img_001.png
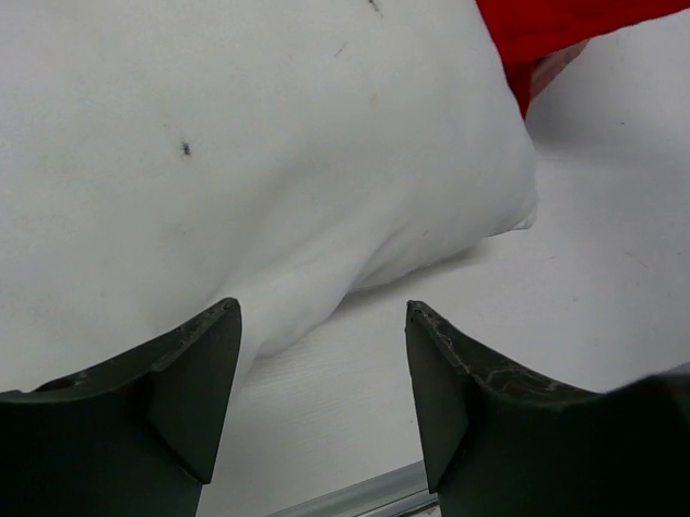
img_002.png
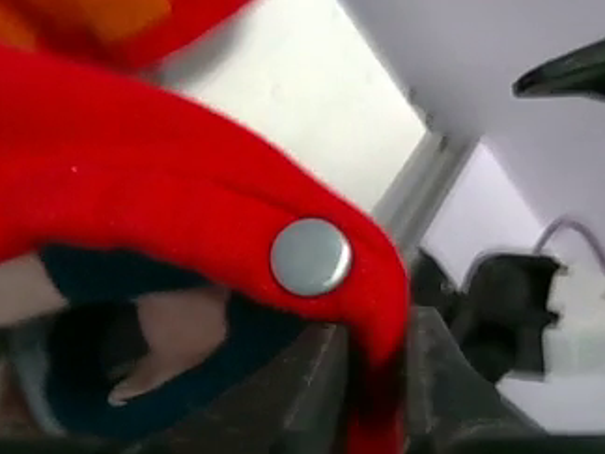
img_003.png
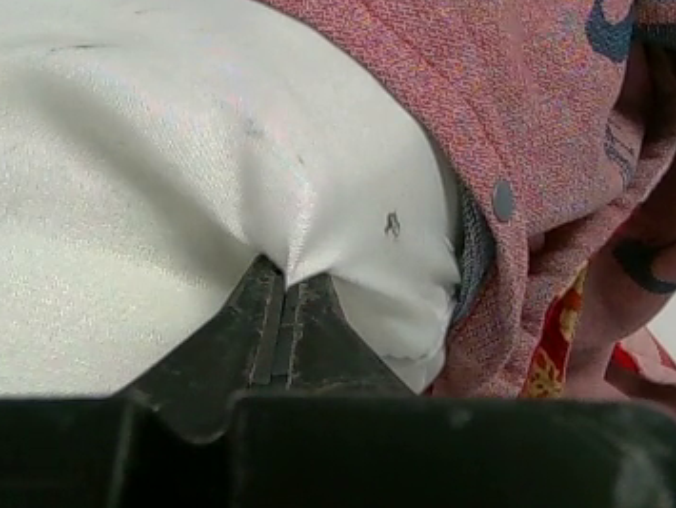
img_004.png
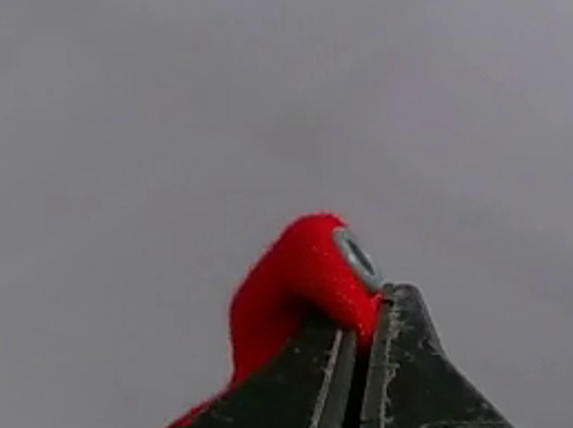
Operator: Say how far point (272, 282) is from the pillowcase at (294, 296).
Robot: Looks like 6 millimeters.
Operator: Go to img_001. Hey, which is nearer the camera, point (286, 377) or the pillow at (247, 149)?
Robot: The pillow at (247, 149), by the look of it.
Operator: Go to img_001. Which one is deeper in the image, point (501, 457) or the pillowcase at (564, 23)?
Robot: Probably the pillowcase at (564, 23).
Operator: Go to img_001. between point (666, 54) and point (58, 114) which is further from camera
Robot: Point (666, 54), by depth.
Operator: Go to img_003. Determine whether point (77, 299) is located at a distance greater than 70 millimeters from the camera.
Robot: yes
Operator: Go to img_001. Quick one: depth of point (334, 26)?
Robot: Depth: 198 millimeters.
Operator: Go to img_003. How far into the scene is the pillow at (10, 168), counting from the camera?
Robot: It's 141 millimeters away.
